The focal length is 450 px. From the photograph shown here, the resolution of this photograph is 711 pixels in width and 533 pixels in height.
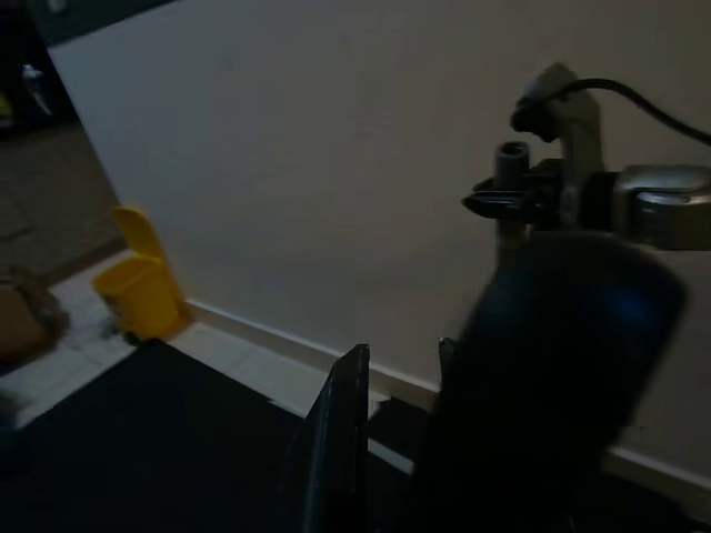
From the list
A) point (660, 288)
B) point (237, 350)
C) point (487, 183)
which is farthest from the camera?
point (237, 350)

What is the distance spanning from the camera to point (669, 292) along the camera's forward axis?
118 millimetres

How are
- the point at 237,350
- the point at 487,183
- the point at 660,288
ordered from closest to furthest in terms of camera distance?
the point at 660,288 → the point at 487,183 → the point at 237,350

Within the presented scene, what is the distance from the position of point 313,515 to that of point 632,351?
0.087 metres

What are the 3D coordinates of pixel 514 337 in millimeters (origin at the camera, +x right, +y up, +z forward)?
(43, -20, 124)

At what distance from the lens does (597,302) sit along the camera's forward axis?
11.8 cm

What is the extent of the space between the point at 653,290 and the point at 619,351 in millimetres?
19

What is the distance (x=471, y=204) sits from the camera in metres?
0.424

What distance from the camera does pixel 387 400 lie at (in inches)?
47.27

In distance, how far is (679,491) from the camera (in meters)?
0.821

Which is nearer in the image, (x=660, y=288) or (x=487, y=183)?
(x=660, y=288)

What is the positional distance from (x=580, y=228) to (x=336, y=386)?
0.309 m

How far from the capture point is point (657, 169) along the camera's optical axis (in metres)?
0.322

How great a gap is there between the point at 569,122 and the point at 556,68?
4.3 cm

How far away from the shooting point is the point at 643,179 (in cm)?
32.0

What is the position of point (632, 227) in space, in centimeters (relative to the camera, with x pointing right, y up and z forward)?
(20.0, 2.8, 32.9)

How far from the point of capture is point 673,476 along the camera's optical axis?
2.669ft

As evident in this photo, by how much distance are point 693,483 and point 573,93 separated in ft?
2.686

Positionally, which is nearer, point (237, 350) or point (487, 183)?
point (487, 183)

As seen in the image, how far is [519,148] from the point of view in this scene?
394 mm

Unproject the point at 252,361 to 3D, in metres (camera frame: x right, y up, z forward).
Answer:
(-0.347, -0.314, 1.464)

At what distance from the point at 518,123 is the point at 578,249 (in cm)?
24.4
